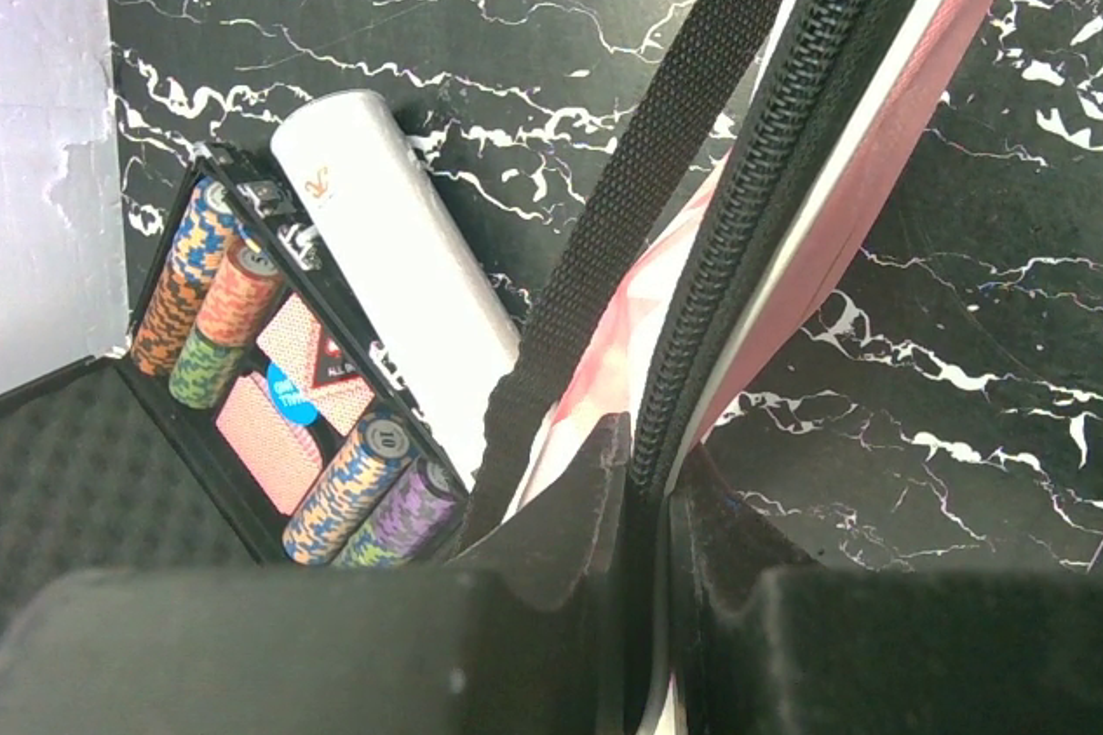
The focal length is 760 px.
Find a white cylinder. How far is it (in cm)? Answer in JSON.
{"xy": [387, 230], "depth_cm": 37.9}
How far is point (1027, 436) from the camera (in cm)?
31.7
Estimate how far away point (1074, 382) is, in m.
0.303
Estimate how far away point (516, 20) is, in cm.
38.2
